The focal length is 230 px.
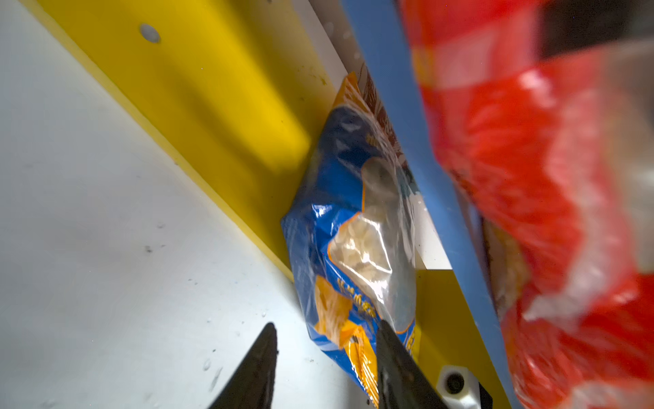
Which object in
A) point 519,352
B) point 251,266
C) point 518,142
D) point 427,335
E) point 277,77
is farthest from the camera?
point 427,335

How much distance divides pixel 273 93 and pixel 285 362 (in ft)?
0.687

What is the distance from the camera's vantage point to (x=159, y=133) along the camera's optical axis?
0.435 ft

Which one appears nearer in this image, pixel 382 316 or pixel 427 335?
pixel 382 316

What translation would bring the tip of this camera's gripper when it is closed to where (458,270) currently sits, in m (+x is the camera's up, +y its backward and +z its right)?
(0.019, -0.016, 0.064)

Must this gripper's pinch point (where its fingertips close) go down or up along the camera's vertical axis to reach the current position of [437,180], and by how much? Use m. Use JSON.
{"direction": "up", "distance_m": 0.057}

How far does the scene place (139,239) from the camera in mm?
124

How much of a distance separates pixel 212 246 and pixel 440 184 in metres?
0.141

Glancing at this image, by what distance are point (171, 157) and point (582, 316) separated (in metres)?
0.197

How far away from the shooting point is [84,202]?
11.0 centimetres

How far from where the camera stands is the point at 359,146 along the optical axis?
0.207m

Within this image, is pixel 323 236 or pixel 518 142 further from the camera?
pixel 323 236

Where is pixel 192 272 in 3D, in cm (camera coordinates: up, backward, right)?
(-4.2, -14.2, -8.2)

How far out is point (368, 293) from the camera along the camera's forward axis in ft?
0.546

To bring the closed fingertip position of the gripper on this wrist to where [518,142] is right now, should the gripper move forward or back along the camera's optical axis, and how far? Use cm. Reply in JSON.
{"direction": "back", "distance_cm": 4.0}

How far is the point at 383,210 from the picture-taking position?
0.178m

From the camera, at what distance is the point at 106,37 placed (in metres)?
0.119

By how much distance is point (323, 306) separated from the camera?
16.4cm

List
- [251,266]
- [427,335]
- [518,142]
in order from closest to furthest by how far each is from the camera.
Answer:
1. [518,142]
2. [251,266]
3. [427,335]

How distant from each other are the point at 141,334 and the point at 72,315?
1.17 inches

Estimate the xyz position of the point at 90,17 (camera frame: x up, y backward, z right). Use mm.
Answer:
(85, -115, -118)

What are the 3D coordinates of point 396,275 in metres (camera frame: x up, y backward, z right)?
(-0.056, -0.180, 0.055)

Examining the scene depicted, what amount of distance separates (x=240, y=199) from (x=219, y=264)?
4.3 cm

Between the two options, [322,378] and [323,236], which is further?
[322,378]

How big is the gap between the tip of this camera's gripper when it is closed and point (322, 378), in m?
0.155

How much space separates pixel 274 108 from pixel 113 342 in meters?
0.175

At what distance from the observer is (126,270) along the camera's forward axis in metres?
0.118
